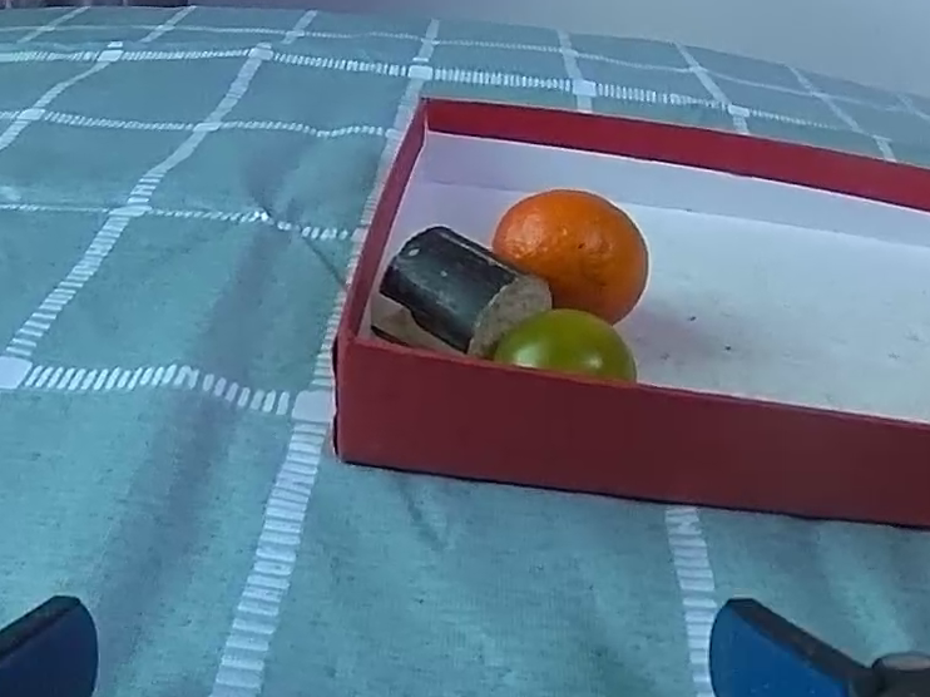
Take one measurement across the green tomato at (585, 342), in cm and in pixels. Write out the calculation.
True span: about 2.9 cm
Opposite edges: (509, 332), (629, 349)
Span in pixels = sqrt((629 - 509)^2 + (349 - 332)^2) = 121 px
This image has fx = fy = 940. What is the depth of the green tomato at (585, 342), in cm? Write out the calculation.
Depth = focal length * true span / span in pixels = 940 * 2.9 / 121 = 22.5 cm
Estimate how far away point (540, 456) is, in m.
0.21
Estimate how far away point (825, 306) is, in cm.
29.6
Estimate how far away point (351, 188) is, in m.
0.35
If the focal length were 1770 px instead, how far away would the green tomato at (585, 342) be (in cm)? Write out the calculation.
Depth = focal length * true span / span in pixels = 1770 * 2.9 / 121 = 42.4 cm
